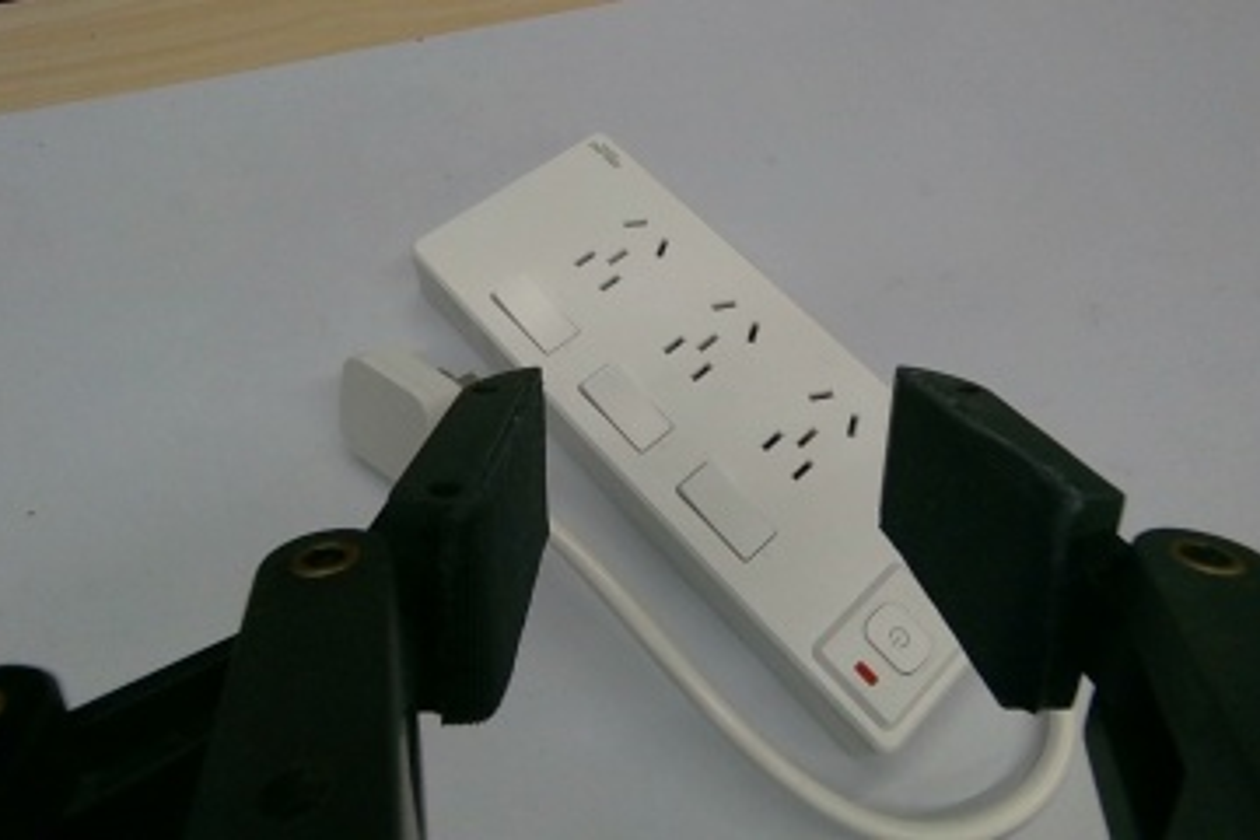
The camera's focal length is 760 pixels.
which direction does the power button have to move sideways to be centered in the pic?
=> left
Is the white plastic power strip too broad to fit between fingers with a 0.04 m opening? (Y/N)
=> Y.
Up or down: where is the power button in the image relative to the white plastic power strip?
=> down
